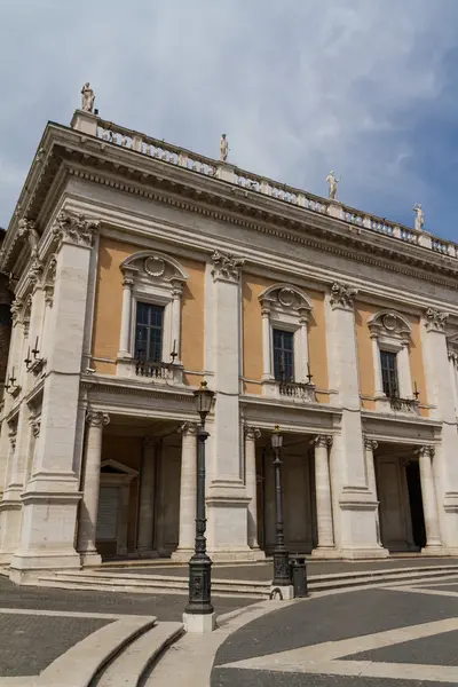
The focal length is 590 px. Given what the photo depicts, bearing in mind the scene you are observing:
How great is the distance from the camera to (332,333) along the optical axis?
2412 centimetres

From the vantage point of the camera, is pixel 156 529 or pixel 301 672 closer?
pixel 301 672

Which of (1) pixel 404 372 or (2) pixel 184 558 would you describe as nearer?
(2) pixel 184 558

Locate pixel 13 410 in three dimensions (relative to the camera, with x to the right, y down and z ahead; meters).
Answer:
(-8.81, 2.73, 24.05)

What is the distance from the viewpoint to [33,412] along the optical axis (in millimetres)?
20828

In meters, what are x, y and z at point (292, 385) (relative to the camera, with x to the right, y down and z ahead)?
(2.41, 1.59, 22.38)

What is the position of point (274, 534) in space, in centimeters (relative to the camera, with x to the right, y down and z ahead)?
(178, 751, 2322)

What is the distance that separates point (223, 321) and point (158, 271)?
292 cm

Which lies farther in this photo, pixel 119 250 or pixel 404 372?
pixel 404 372

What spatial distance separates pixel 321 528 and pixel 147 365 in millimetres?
8850

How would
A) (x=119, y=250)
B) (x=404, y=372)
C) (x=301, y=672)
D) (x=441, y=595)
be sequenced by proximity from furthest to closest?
(x=404, y=372)
(x=119, y=250)
(x=441, y=595)
(x=301, y=672)

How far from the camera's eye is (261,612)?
1097 centimetres

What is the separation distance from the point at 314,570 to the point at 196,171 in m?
14.2

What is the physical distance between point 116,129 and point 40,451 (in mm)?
11368

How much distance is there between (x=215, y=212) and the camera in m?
22.2

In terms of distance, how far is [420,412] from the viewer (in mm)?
25703

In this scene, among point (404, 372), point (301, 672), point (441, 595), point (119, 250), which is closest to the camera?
point (301, 672)

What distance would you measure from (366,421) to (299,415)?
3.38m

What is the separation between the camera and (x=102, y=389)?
18594mm

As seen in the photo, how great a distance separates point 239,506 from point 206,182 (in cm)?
1153

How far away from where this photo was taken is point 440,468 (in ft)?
82.7

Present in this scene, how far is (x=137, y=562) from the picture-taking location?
17.7 metres

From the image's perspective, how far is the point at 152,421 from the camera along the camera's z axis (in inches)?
801
